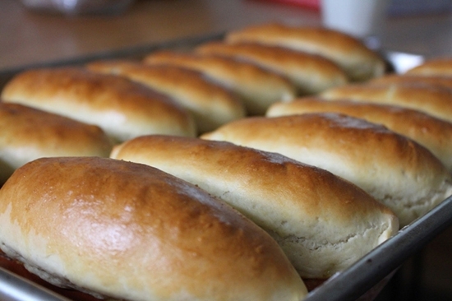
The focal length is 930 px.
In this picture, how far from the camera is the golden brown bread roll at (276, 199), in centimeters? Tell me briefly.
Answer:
42.4 cm, roughly.
